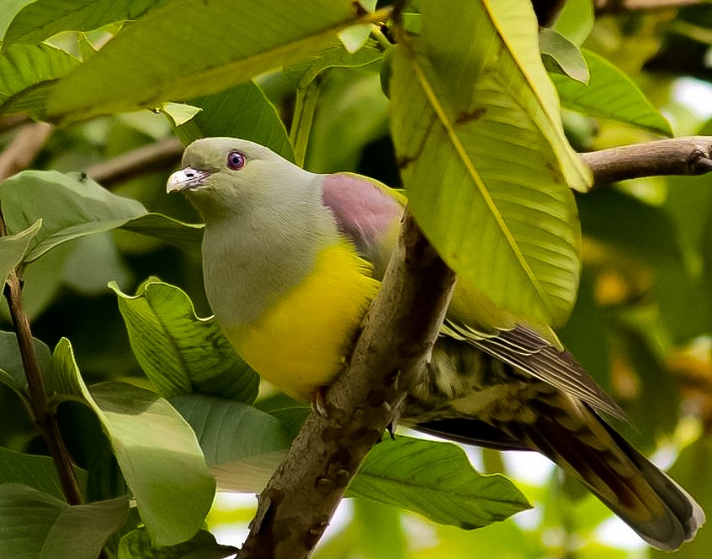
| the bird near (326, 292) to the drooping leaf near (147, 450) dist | 13.9 cm. |
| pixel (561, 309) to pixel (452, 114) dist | 7.0 cm. |
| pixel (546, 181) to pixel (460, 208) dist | 2.8 cm. |
